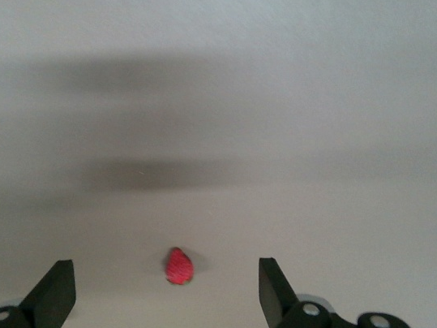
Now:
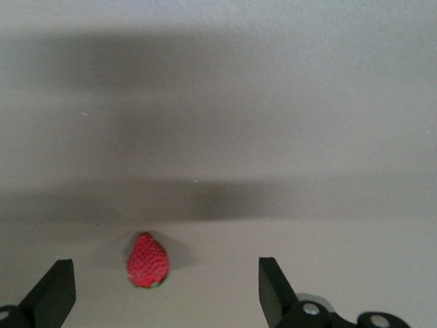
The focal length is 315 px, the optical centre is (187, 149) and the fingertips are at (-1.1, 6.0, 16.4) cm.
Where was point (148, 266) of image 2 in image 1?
[179, 270]
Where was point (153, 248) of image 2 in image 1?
[182, 258]
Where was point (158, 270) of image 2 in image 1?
[187, 272]
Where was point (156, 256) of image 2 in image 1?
[185, 263]
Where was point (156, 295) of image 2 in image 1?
[186, 289]
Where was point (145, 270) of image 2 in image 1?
[178, 272]
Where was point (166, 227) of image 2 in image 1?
[190, 243]
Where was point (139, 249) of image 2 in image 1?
[173, 259]
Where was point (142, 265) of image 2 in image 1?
[175, 269]
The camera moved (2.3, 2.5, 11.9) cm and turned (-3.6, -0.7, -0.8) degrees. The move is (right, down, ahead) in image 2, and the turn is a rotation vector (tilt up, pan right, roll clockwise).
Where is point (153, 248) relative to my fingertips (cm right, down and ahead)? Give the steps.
Same point in image 1: (182, 258)
Lens distortion: small
Without the rotation = (182, 258) rotated by (3.6, 0.7, 0.8) degrees = (185, 236)
Disparity in x = 185 - 153 = 32 px
Pixels from centre = 185 - 187 = -2 px
Depth = (focal length × move right - pixels from centre × move ahead) / disparity = (315 × 2.3 - (-2) × 11.9) / 32 = (724.5 - (-23.8)) / 32 = 748.3 / 32 = 23.4 cm
Right of the camera = (x - centre x) × depth / focal length = (153 - 187) × 23.4 / 315 = -2.5 cm
Down from the camera = (y - centre y) × depth / focal length = (248 - 149) × 23.4 / 315 = 7.4 cm
From the fingertips = (right, down, depth) - fingertips = (-2.5, 7.4, 23.4) - (-1.1, 6.0, 16.4) = (-1.4, 1.4, 7.0) cm
If I closed now, would that point be between the fingertips? no
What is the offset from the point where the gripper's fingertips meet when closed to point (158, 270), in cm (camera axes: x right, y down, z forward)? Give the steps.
Same point in image 1: (187, 272)
Lens distortion: small
Without the rotation = (187, 272) rotated by (3.6, 0.7, 0.8) degrees = (189, 250)
Disparity in x = 189 - 158 = 31 px
Pixels from centre = 189 - 187 = 2 px
Depth = (focal length × move right - pixels from centre × move ahead) / disparity = (315 × 2.3 - 2 × 11.9) / 31 = (724.5 - 23.8) / 31 = 700.7 / 31 = 22.6 cm
Right of the camera = (x - centre x) × depth / focal length = (158 - 187) × 22.6 / 315 = -2.1 cm
Down from the camera = (y - centre y) × depth / focal length = (270 - 149) × 22.6 / 315 = 8.7 cm
From the fingertips = (right, down, depth) - fingertips = (-2.1, 8.7, 22.6) - (-1.1, 6.0, 16.4) = (-1.0, 2.7, 6.2) cm
If I closed now, would that point be between the fingertips? no
